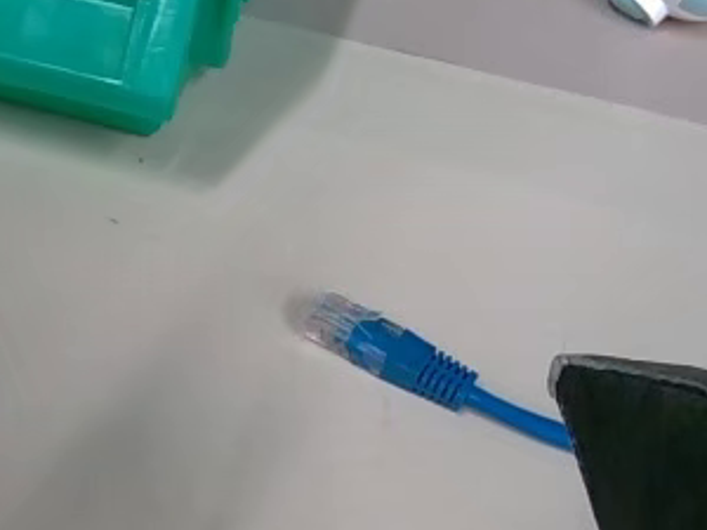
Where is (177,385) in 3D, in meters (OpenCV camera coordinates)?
(-0.038, 0.026, 0.198)

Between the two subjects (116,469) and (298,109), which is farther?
(298,109)

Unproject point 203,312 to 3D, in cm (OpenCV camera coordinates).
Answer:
(-3.5, 1.1, 21.6)

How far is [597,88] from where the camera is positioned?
1.089 ft

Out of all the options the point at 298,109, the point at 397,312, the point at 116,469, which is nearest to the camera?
the point at 116,469

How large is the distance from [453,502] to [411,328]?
49 mm

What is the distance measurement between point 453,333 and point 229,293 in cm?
5.3

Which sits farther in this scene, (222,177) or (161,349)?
(222,177)

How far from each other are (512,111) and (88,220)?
0.467 feet

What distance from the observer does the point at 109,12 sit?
225 millimetres

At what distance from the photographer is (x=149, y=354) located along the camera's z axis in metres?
0.204

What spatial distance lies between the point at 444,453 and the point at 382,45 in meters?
0.173

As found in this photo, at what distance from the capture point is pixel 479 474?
193mm

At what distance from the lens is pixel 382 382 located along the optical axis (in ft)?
0.681

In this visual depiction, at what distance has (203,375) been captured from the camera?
0.202 metres

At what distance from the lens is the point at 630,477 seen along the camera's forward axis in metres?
0.091

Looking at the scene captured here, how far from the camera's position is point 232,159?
10.38 inches

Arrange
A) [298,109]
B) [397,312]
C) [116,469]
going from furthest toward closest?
[298,109] > [397,312] > [116,469]

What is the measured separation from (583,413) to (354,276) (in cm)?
13.4

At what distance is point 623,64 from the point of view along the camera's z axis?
34.8 centimetres

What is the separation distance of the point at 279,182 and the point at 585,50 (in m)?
0.146

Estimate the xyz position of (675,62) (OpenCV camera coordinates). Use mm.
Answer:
(111, -70, 357)
